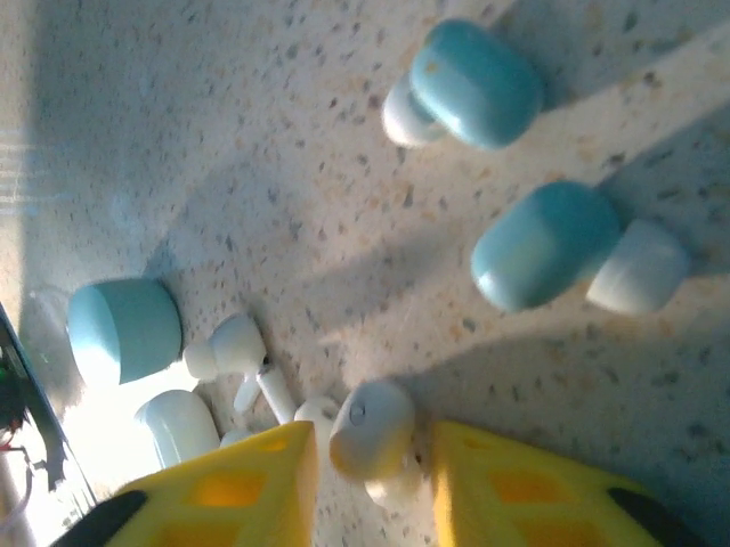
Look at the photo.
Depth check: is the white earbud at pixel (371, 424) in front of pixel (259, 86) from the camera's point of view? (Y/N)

Y

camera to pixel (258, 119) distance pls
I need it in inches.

Around 4.6 in

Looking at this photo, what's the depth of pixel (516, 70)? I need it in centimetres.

Around 6.2 cm

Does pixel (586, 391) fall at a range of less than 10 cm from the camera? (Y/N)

Y

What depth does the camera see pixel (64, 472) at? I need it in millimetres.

Around 356 mm

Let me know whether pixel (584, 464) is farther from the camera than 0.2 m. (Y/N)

N

